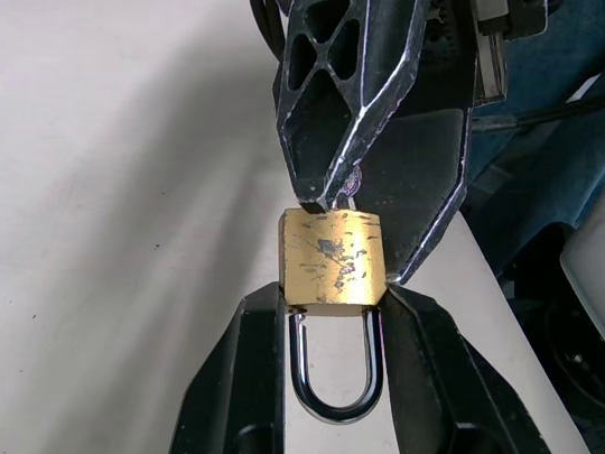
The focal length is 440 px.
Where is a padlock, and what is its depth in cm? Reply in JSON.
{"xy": [331, 251], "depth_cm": 8.9}
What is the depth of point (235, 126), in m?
0.251
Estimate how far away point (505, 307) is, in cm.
26.6
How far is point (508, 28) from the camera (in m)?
0.117
